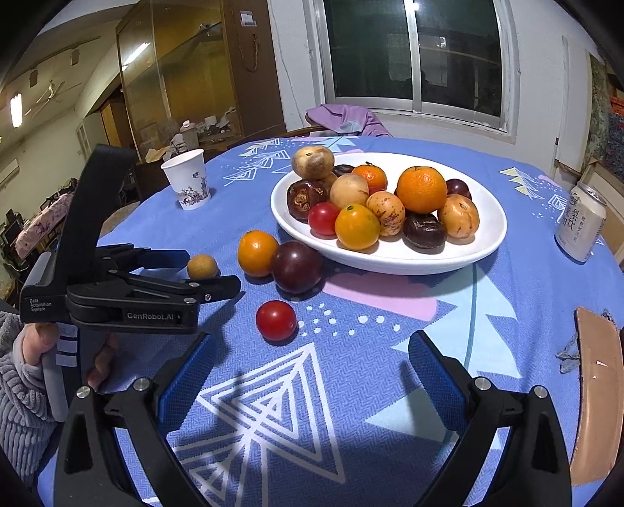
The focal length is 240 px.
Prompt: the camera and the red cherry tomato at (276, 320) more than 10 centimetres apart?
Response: yes

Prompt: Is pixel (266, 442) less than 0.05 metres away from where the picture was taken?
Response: no

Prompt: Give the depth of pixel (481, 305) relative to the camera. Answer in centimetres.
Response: 15.7

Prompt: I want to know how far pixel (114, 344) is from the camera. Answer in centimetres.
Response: 16.0

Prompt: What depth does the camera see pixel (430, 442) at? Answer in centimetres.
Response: 9.5

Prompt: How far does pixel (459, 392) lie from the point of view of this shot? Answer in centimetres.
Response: 6.4

